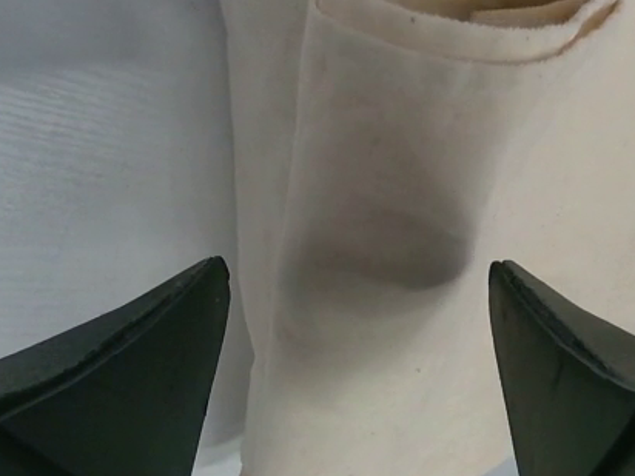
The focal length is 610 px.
am i left of the cloth at <632, 148> Yes.
Approach-axis distance from fingertips to the cloth at <632, 148>, please. Around 10.8cm.
